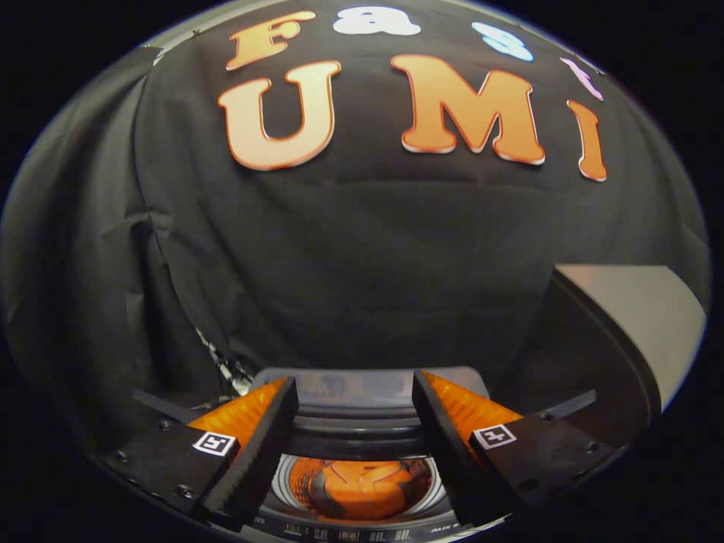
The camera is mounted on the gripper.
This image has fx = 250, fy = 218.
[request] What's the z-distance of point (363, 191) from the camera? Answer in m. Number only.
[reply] 0.523
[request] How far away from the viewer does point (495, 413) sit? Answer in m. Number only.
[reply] 0.083
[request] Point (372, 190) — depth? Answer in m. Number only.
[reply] 0.519
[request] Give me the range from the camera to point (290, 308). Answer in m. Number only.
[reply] 0.697
